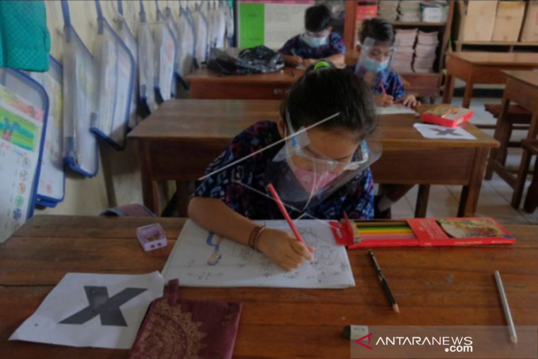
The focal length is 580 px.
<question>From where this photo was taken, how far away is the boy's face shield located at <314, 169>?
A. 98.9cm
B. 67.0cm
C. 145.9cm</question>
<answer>A.</answer>
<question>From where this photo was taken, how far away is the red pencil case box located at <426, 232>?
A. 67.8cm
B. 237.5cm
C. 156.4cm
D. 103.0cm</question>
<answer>D.</answer>
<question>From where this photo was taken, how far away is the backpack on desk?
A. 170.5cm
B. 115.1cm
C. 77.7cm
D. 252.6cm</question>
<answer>D.</answer>
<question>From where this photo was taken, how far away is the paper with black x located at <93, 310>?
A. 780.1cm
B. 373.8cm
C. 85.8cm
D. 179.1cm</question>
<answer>C.</answer>
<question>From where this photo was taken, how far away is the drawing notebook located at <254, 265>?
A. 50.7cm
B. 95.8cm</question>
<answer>B.</answer>
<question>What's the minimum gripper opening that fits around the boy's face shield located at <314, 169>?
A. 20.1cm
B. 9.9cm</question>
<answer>A.</answer>
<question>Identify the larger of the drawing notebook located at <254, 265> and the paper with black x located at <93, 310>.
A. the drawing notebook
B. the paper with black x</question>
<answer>A.</answer>
